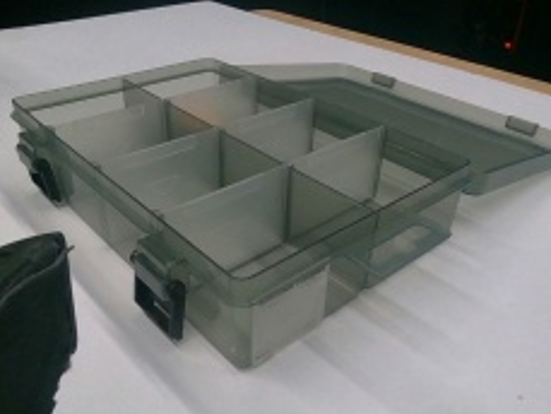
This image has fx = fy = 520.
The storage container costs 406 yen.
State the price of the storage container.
The storage container costs 406 yen.

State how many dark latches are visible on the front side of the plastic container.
Two latches.

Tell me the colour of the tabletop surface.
The tabletop surface is white.

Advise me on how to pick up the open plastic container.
Close and latch the lid first, then lift the container by its sides with a gentle, even grip.

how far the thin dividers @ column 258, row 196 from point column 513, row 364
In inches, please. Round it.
I'd say 4 inches.

